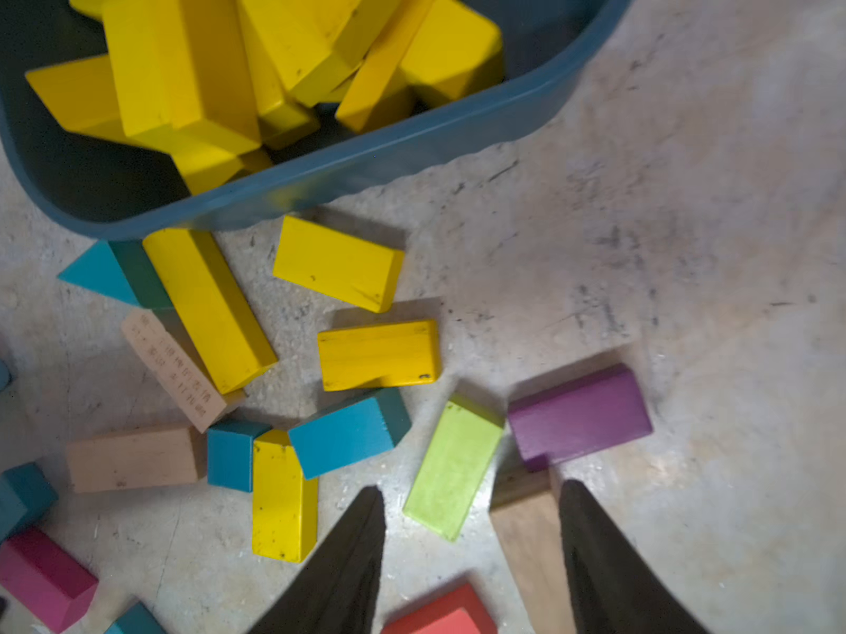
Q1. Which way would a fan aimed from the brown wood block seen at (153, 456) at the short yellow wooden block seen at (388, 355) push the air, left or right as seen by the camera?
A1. Right

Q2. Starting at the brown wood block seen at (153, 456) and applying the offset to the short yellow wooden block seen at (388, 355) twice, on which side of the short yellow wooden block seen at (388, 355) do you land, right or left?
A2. Right

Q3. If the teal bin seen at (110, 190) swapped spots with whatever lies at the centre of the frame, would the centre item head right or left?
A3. Left

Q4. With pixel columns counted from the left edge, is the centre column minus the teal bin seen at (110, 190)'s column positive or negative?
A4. Positive

